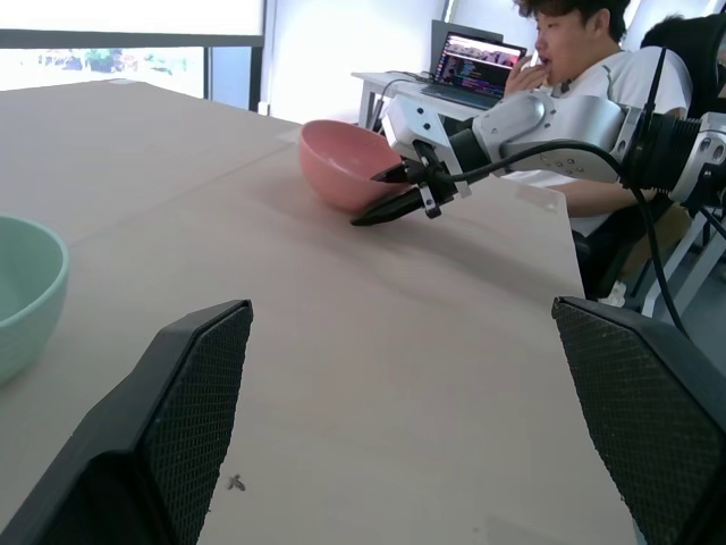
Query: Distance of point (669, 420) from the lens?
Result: I'd estimate 6.6 centimetres.
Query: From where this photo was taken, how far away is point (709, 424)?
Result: It's 5.9 centimetres away.
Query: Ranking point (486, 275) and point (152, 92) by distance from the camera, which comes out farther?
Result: Point (152, 92) is the farther one.
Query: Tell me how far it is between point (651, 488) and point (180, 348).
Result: Around 7.9 centimetres.
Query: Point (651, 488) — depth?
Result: Its depth is about 6.9 centimetres.
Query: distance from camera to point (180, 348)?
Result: Roughly 7.4 centimetres from the viewpoint.
